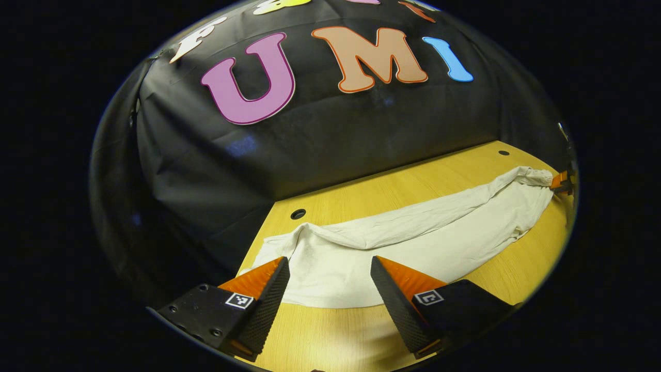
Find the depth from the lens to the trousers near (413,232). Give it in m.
0.283 metres

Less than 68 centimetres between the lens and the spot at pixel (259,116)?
yep

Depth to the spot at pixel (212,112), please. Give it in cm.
36.8 centimetres

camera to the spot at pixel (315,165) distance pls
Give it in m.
0.533 metres

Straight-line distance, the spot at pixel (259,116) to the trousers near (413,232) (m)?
0.513 metres

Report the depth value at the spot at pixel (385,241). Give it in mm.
286 millimetres

